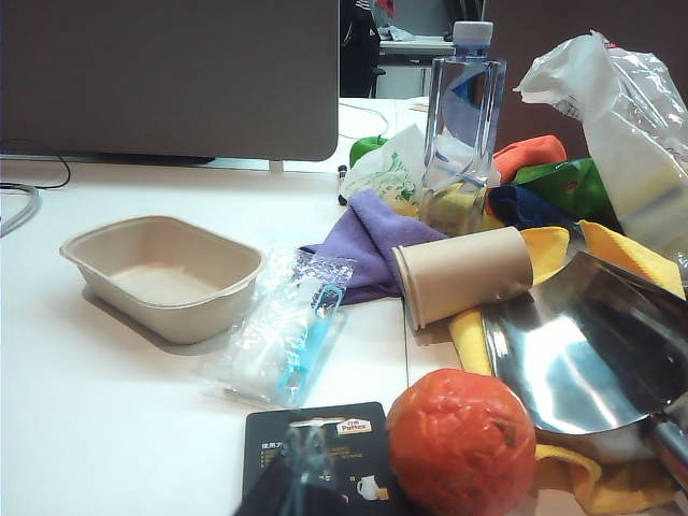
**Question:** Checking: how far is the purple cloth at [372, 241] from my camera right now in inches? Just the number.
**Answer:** 18.4

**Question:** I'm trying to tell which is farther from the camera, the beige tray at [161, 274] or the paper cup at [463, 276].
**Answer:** beige tray

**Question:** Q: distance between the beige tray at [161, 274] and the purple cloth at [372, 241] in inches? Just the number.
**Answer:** 8.2

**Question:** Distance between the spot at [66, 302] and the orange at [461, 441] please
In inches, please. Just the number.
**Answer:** 14.7

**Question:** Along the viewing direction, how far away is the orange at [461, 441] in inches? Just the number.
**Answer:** 8.9

